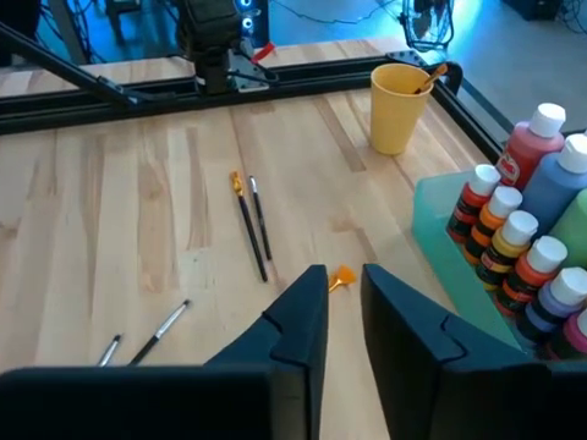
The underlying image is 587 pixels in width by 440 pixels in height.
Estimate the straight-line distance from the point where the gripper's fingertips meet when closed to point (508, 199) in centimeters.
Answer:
33.4

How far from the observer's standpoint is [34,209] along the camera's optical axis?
50.3cm

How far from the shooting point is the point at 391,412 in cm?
8.2

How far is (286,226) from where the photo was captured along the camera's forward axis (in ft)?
1.59

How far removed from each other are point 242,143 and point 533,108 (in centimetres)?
216.4

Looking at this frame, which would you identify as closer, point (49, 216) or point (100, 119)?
point (49, 216)

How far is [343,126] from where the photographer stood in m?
0.62

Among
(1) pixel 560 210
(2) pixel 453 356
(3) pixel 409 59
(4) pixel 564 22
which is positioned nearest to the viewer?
(2) pixel 453 356

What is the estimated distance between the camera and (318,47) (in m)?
0.78

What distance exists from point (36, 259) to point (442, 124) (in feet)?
1.93

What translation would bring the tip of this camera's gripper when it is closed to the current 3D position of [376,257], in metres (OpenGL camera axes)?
(0.079, -0.025, -0.348)

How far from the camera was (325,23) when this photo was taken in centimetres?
270.4

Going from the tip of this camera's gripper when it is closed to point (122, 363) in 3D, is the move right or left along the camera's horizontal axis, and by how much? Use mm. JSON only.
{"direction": "left", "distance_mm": 174}

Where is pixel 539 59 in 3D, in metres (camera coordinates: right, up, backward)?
(1.634, 1.067, -2.525)

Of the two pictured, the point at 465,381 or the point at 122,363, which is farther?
the point at 122,363

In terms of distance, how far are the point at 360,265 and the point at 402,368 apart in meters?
0.38

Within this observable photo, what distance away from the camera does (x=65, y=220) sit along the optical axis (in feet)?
1.61

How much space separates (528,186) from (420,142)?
0.24m

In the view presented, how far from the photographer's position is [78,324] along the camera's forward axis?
15.83 inches

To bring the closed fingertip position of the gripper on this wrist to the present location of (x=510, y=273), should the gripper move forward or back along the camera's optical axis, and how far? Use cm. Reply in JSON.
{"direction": "forward", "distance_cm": 27.2}

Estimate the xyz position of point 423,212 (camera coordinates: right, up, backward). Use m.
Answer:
(0.144, 0.009, -0.434)

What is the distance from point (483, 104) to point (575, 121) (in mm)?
485

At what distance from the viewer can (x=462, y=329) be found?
6.8 cm

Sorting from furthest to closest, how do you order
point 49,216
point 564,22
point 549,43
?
point 564,22 → point 549,43 → point 49,216

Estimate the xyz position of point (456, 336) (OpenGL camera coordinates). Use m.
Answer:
(0.027, -0.020, -0.066)

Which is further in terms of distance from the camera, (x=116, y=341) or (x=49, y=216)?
(x=49, y=216)

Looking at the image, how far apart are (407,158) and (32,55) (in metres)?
0.52
